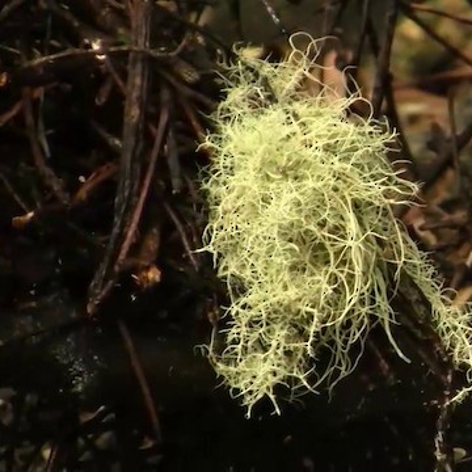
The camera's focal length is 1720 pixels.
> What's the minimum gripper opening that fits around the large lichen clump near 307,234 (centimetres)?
That'd be about 5.8 centimetres.
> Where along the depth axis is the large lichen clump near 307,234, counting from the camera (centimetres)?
48.0 centimetres from the camera.
